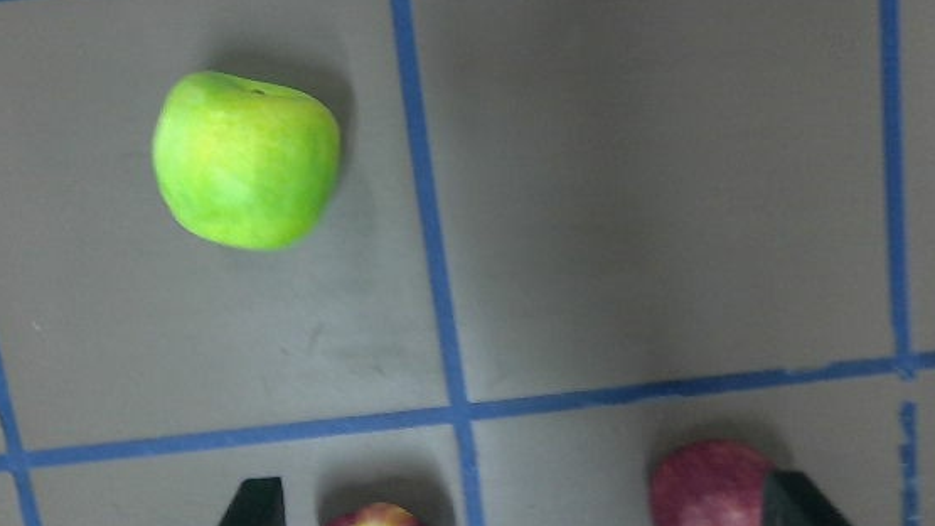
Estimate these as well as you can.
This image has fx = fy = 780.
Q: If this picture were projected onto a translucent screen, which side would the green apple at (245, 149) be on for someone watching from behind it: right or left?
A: right
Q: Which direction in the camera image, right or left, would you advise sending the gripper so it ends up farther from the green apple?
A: right
